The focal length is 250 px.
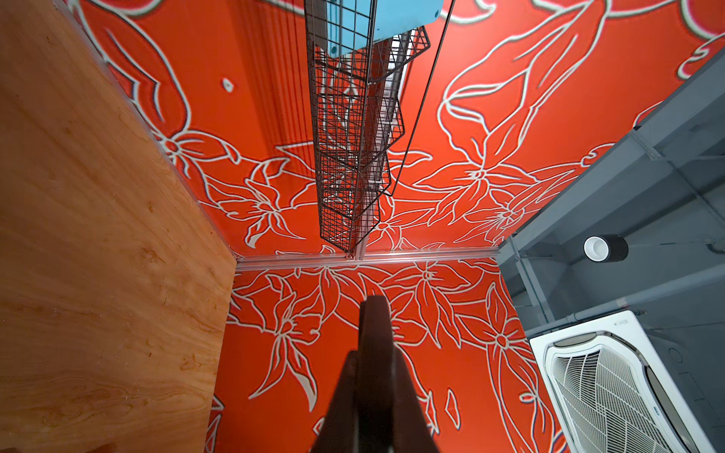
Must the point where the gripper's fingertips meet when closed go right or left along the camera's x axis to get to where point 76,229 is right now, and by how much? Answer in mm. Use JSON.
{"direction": "left", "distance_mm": 327}

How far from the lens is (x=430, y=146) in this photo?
20.90 inches

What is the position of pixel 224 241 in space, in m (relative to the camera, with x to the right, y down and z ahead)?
(-0.406, 0.060, 0.723)

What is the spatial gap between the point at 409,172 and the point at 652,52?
436 mm

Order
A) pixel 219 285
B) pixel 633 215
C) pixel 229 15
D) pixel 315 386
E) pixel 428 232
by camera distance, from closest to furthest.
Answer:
pixel 229 15
pixel 219 285
pixel 315 386
pixel 428 232
pixel 633 215

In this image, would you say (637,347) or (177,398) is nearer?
(177,398)

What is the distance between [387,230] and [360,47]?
0.60m

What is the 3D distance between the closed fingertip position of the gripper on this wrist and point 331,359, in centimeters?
74.1

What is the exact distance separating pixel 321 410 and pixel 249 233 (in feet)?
1.62

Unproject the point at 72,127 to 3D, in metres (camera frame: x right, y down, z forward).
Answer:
(-0.329, -0.096, 0.283)

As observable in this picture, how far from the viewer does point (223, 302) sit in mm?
675

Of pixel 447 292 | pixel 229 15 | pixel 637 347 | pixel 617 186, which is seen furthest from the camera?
pixel 617 186

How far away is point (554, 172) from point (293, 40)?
651mm

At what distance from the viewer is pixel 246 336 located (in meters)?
0.75

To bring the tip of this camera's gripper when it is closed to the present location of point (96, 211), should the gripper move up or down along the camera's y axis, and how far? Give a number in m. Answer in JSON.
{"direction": "up", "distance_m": 0.059}

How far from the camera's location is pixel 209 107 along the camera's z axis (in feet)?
1.37

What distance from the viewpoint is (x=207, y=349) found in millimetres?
581

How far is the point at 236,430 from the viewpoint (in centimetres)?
64.2

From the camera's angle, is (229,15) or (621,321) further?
(621,321)

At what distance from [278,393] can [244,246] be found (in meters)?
0.40

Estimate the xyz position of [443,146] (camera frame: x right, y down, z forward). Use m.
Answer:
(0.161, -0.142, 0.534)

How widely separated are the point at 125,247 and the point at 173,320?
6.65 inches

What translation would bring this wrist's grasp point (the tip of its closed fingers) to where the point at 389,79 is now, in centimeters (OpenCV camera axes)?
(3.3, -24.2, 27.9)

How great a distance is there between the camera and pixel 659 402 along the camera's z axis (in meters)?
1.38

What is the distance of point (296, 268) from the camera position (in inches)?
34.55

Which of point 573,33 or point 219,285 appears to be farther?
point 219,285

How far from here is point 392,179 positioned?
1.958 ft
